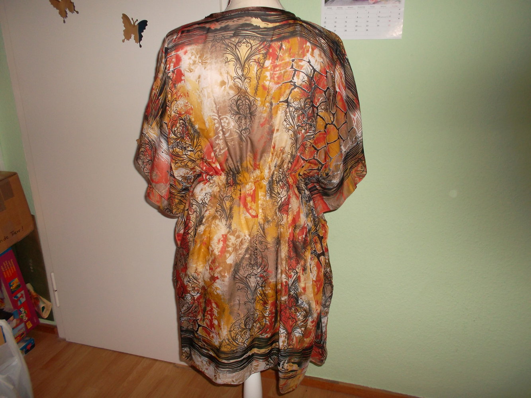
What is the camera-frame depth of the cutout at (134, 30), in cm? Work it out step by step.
Edge pixels: (146, 20), (139, 47)
True span parallel to the image plane ≈ 9.7 cm
Span in the image = sqrt((146 - 139)^2 + (47 - 20)^2) = 28 px
Focal length ≈ 430 px
Depth = focal length * true span / span in the image = 430 * 9.7 / 28 = 149.0 cm
